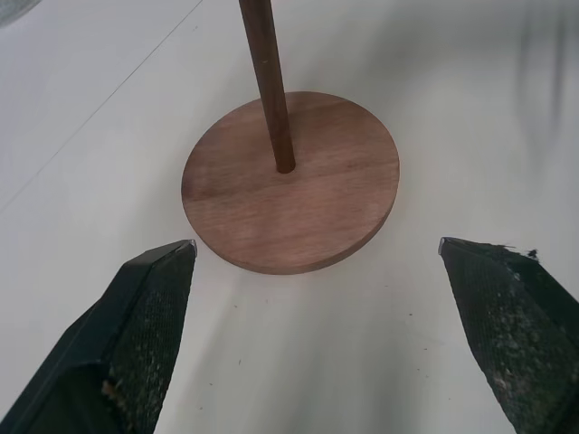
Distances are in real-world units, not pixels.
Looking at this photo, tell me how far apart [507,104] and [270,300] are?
20.4 centimetres

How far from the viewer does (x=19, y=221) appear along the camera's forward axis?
0.846ft

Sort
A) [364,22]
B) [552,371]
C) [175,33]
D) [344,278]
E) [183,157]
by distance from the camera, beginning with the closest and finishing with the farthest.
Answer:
[552,371]
[344,278]
[183,157]
[364,22]
[175,33]

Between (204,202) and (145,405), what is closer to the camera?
(145,405)

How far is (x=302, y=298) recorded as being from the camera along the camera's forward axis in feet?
0.633

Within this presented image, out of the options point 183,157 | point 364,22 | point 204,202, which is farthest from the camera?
point 364,22

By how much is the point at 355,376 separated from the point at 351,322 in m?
0.026

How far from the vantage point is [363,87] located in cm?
26.7

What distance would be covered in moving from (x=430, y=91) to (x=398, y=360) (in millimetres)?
187

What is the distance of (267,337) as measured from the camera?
18.5 centimetres

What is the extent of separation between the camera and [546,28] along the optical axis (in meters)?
0.266

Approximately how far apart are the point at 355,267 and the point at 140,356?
0.146 meters

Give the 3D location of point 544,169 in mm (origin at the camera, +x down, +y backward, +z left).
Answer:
(-29, -210, -152)

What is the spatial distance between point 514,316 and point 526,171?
0.582 ft

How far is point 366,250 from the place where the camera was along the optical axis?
0.201 m

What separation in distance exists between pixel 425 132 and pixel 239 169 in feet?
0.414

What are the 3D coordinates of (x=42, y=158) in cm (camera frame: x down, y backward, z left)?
(-4.9, -29.0, 20.3)

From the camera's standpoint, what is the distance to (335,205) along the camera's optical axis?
0.687ft

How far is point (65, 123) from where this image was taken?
310mm

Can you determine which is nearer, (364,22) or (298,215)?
(298,215)

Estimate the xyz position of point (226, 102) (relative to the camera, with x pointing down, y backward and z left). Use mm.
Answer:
(-92, -283, 50)

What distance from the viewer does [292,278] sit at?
0.200m

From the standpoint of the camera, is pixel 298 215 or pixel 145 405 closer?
pixel 145 405
